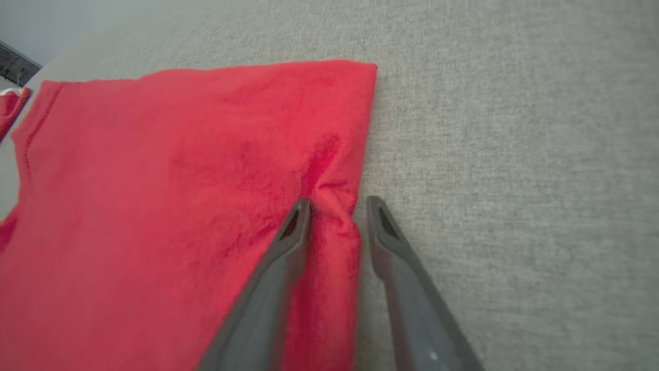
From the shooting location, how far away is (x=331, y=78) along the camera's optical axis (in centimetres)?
11.9

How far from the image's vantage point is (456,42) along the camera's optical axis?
11.5 centimetres

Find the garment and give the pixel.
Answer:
[180, 181]

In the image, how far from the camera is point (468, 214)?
0.285 ft

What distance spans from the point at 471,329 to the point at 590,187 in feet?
0.19

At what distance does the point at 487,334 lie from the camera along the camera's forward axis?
7.4 cm

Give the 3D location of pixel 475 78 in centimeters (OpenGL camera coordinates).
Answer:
(6.1, 4.4, -10.5)

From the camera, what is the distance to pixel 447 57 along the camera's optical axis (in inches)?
4.47

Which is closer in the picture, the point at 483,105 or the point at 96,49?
the point at 483,105

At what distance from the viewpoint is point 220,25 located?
195mm

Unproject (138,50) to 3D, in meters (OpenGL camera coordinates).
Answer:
(-0.179, 0.125, -0.231)

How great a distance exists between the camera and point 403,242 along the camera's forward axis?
79mm

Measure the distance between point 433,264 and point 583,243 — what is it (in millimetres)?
44

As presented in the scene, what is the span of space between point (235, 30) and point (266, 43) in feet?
0.14

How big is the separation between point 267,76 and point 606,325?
15.8 centimetres

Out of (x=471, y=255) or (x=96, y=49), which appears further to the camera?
(x=96, y=49)

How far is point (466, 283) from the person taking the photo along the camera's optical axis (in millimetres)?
80

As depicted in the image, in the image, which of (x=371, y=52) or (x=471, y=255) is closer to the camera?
(x=471, y=255)
